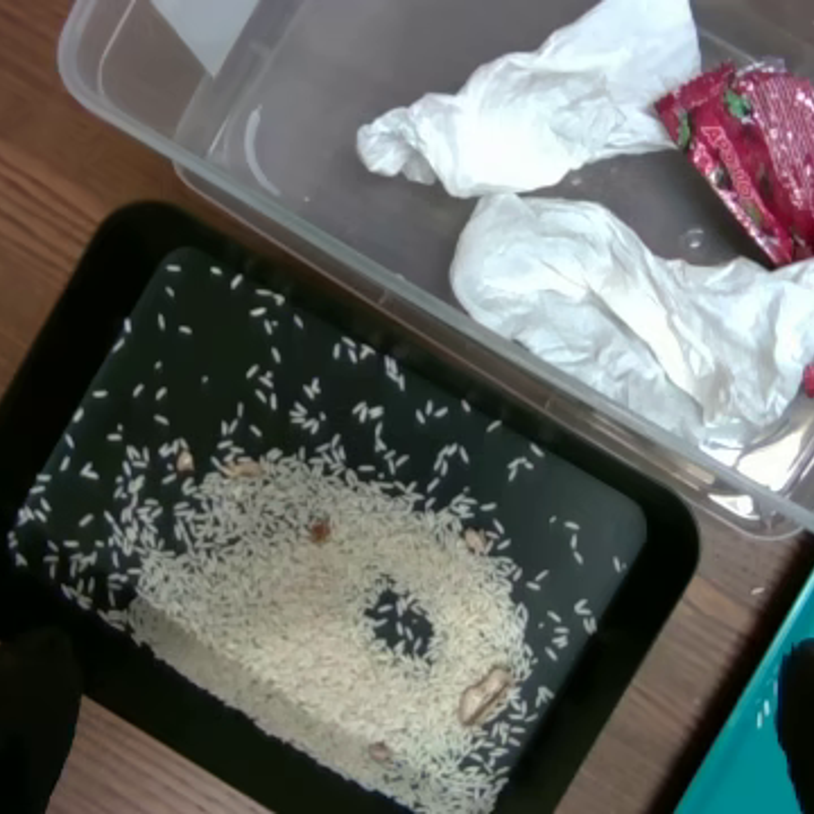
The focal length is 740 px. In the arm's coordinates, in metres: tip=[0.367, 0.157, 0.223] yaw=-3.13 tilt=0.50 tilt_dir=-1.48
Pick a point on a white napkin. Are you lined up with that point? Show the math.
White napkin: pixel (548, 111)
Spot straight below the gripper: (453, 509)
Offset right in the picture ~ 0.037 m
Offset up in the picture ~ 0.160 m
Picture right, in the arm's axes = (cos(yaw), sin(yaw)) = (cos(-3.13), sin(-3.13)) = (-1.000, -0.012)
Picture up, in the arm's axes = (-sin(yaw), cos(yaw)) = (0.012, -1.000)
Move = offset right * picture right + offset up * picture up = 0.037 * (-1.000, -0.012) + 0.160 * (0.012, -1.000) = (-0.035, -0.160) m
New position = tip + move = (0.367, 0.157) + (-0.035, -0.160) = (0.332, -0.003) m
Length of the move = sqrt((-0.035)**2 + (-0.160)**2) = 0.164 m
Lined up (within 0.02 m)? 0.164 >= 0.02, so no
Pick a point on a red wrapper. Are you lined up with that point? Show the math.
Red wrapper: pixel (742, 120)
Spot straight below the gripper: (453, 509)
Offset right in the picture ~ 0.111 m
Offset up in the picture ~ 0.154 m
Picture right, in the arm's axes = (cos(yaw), sin(yaw)) = (cos(-3.13), sin(-3.13)) = (-1.000, -0.012)
Picture up, in the arm's axes = (-sin(yaw), cos(yaw)) = (0.012, -1.000)
Move = offset right * picture right + offset up * picture up = 0.111 * (-1.000, -0.012) + 0.154 * (0.012, -1.000) = (-0.109, -0.155) m
New position = tip + move = (0.367, 0.157) + (-0.109, -0.155) = (0.258, 0.002) m
Length of the move = sqrt((-0.109)**2 + (-0.155)**2) = 0.189 m
Lined up (within 0.02 m)? 0.189 >= 0.02, so no
